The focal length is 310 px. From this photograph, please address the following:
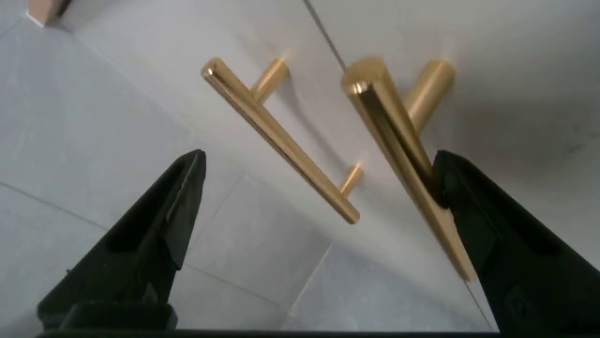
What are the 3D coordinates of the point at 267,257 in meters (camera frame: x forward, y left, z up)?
(0.716, 0.073, -0.210)

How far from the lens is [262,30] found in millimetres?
127

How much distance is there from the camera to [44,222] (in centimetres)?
43.2

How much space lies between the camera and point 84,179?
0.45m

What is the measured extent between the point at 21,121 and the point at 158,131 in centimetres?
16.8

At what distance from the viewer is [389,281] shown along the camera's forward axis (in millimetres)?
738

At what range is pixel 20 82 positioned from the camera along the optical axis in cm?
38.1

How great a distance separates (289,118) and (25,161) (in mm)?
410

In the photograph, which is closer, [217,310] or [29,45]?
[29,45]

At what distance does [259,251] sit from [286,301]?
198mm

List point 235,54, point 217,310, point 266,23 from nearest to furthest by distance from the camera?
point 266,23
point 235,54
point 217,310

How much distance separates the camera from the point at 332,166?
228 millimetres

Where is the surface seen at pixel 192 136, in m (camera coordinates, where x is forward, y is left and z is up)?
(0.537, 0.186, 0.054)

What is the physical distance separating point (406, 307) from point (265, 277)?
0.33 meters

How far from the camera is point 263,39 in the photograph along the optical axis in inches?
5.21

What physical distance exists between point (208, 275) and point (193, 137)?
287 mm

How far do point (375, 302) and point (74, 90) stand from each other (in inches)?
28.28

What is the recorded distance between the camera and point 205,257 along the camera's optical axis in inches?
24.06

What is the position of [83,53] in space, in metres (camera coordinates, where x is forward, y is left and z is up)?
(0.412, 0.291, 0.155)

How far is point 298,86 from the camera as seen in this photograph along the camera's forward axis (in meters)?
0.15

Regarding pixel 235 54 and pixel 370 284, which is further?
pixel 370 284

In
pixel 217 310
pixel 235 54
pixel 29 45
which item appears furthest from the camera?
pixel 217 310

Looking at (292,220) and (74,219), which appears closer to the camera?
(74,219)
